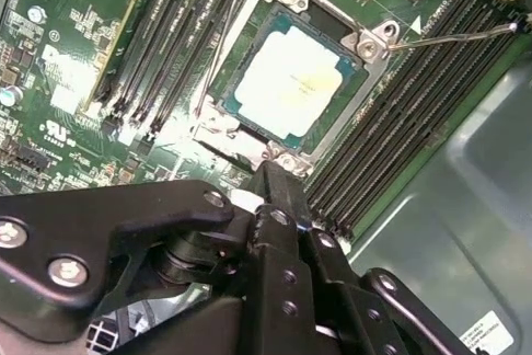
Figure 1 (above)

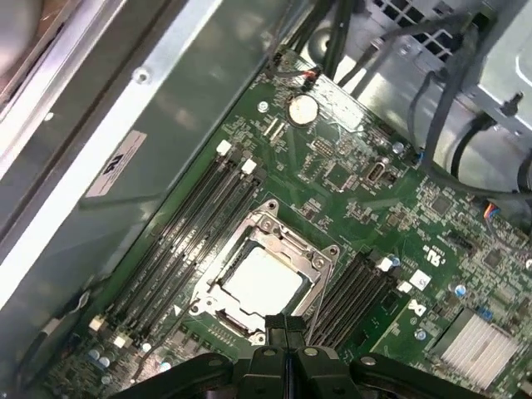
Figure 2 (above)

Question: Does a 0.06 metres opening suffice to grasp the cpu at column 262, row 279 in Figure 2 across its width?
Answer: Yes

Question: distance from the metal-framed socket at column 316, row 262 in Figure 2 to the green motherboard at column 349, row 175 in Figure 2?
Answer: Roughly 0.07 metres in a straight line.

